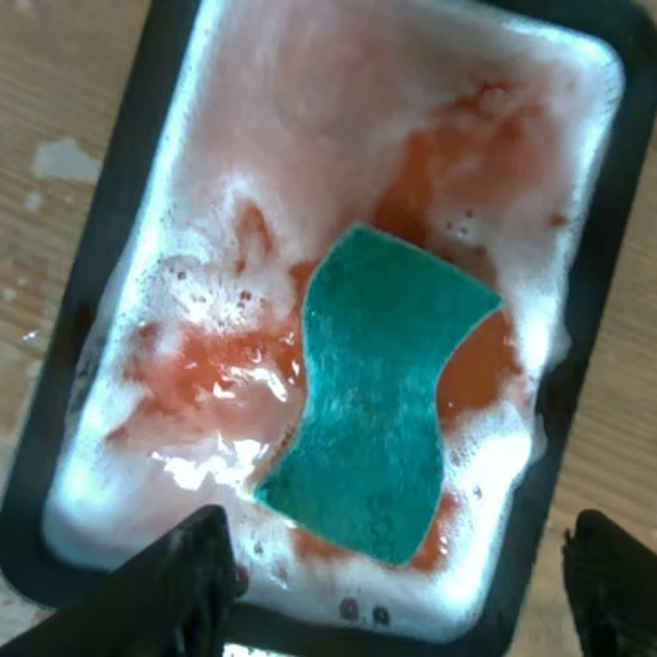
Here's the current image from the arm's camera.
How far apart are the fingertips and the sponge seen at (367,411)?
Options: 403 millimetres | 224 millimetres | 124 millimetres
124 millimetres
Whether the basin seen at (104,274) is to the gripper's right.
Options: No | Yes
No
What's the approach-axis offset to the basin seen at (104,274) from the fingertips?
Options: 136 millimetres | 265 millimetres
136 millimetres
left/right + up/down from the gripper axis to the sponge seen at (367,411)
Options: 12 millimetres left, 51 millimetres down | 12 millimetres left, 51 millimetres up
12 millimetres left, 51 millimetres down
